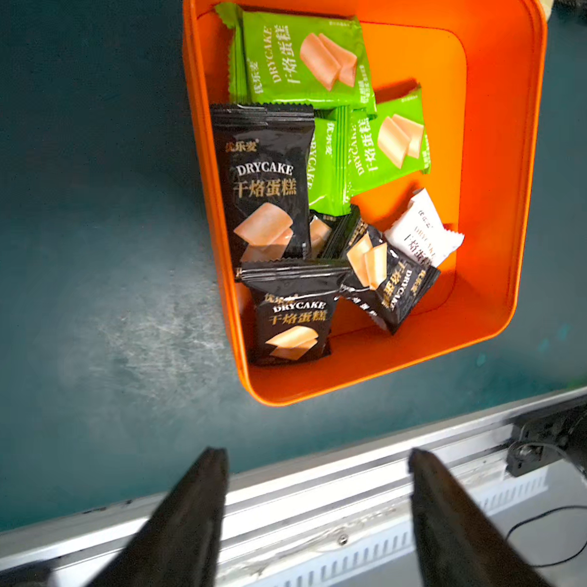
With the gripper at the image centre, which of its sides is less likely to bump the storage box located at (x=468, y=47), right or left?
left
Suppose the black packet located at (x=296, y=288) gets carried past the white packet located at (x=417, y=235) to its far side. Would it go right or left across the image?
right
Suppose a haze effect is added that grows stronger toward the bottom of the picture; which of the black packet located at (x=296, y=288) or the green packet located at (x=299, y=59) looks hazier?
the black packet
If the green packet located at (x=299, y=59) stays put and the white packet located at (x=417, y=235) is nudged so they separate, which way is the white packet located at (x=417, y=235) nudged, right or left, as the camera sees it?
right
